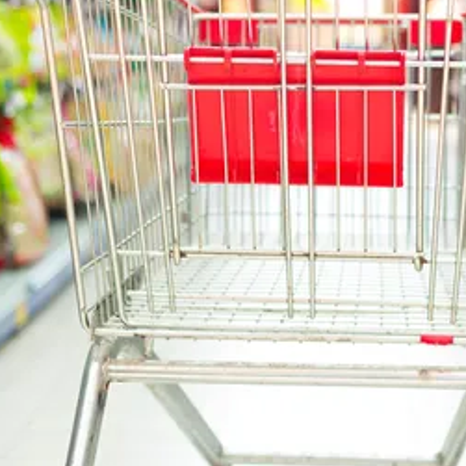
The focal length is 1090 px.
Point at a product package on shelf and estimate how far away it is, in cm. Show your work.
Pixel: (15, 201)
Endpoints: (4, 116), (23, 264)
Apparent span = √((23 − 4)² + (264 − 116)²) = 149 px
Real span ≈ 28.0 cm
Depth = focal length × real span / apparent span = 1090 × 28.0 / 149 = 204.8 cm
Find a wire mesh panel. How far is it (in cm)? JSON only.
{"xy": [303, 104], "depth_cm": 107.1}
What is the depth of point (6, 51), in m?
2.045
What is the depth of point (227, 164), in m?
1.078
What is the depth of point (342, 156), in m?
1.080
